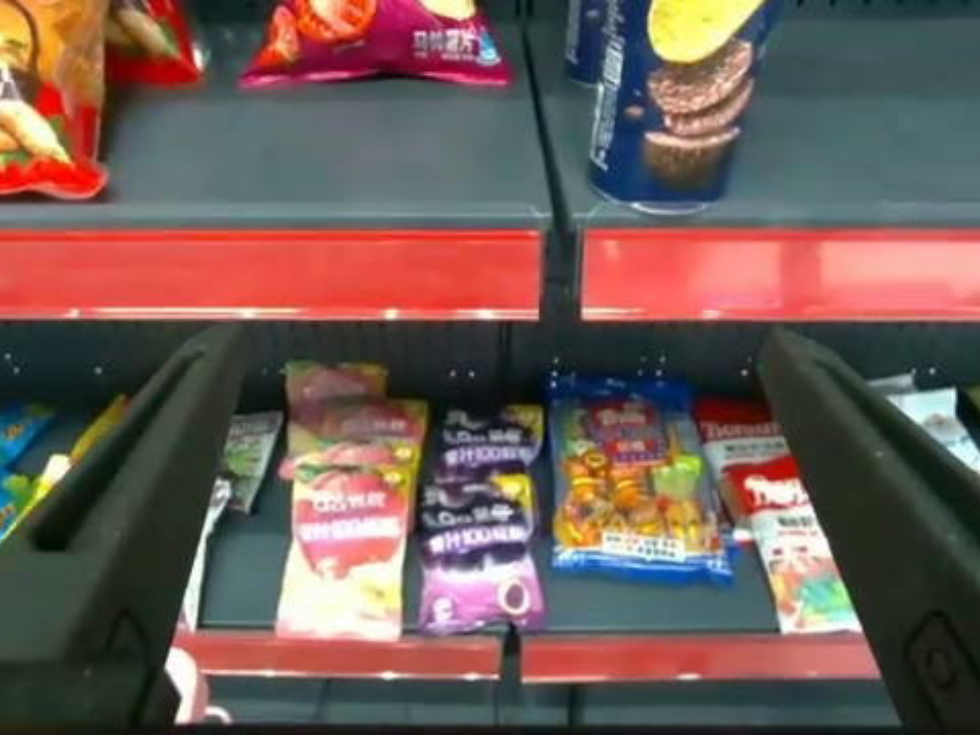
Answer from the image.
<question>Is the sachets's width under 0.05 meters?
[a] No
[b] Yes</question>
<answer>a</answer>
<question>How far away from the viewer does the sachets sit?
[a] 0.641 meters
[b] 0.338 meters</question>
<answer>a</answer>
